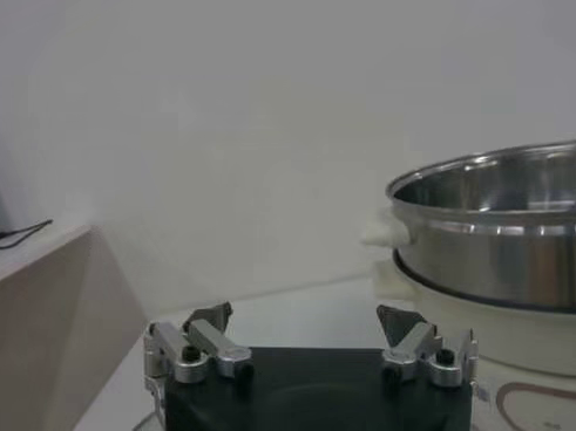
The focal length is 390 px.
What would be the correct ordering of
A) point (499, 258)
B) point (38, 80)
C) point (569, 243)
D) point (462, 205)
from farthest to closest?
point (38, 80), point (462, 205), point (499, 258), point (569, 243)

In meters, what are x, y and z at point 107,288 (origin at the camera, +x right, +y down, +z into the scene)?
(-0.357, 0.144, 0.762)

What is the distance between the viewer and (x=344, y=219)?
705mm

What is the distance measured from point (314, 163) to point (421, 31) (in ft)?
0.913

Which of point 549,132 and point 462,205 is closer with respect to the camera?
point 462,205

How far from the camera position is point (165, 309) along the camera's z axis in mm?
764

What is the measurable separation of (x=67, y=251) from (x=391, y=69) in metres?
0.684

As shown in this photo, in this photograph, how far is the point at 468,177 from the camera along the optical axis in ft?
1.560

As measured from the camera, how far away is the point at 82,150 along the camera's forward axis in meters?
0.703

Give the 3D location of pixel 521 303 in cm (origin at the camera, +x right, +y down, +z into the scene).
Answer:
(17.3, 6.6, 28.2)

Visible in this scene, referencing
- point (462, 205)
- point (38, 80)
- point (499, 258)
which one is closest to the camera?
point (499, 258)

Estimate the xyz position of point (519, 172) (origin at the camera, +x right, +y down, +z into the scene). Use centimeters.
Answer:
(28.3, -5.2, 46.7)

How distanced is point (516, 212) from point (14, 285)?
0.874m

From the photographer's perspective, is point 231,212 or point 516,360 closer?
point 516,360

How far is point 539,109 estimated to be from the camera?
2.112 feet

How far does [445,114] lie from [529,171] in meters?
0.229

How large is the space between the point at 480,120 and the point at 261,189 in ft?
1.307

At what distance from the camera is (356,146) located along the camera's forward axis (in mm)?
676

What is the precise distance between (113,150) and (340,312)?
1.612 ft

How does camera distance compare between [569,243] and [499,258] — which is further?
[499,258]

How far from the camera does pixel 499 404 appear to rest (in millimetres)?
322

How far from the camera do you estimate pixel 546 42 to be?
621mm

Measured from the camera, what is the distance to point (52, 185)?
2.363ft
